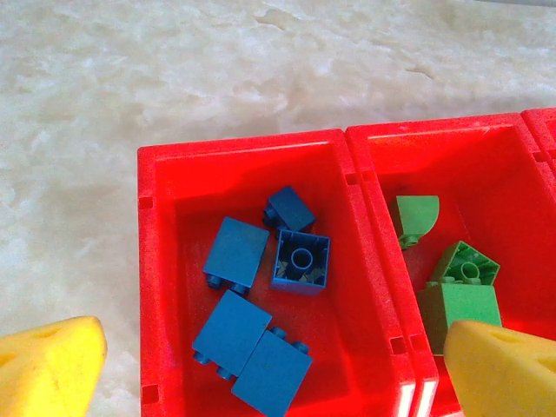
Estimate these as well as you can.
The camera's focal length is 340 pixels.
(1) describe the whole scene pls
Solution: Red plastic bins sit side by side on a pale, marbled surface. The left one has several blue toy bricks in it, the next one has a few green toy bricks, and only the edge of another shows at the far right. Two yellow gripper fingers poke in at the lower corners.
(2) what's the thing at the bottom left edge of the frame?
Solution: a yellow gripper finger
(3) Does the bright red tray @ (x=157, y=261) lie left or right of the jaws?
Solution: left
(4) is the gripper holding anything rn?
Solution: no, nothing between the fingers
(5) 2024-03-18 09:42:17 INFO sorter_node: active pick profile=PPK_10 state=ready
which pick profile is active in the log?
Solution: PPK_10
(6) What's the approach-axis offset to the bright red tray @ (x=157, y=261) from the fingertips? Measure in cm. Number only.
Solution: 6.8
